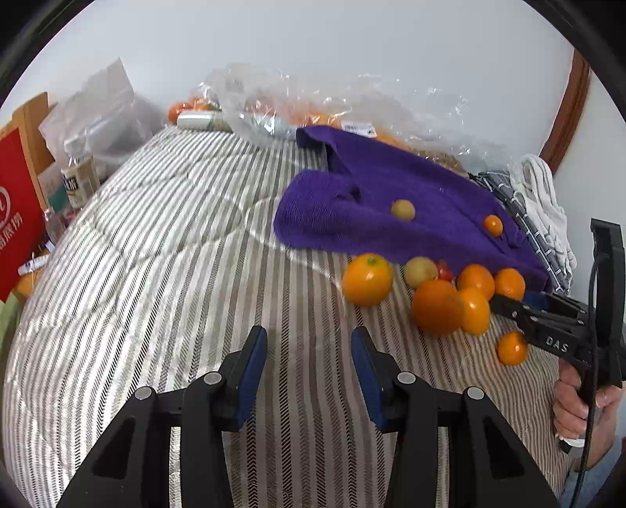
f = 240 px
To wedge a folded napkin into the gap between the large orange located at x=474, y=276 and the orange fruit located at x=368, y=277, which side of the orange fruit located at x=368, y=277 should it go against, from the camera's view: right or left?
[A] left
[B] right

B

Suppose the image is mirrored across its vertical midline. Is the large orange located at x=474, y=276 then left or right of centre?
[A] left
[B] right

A

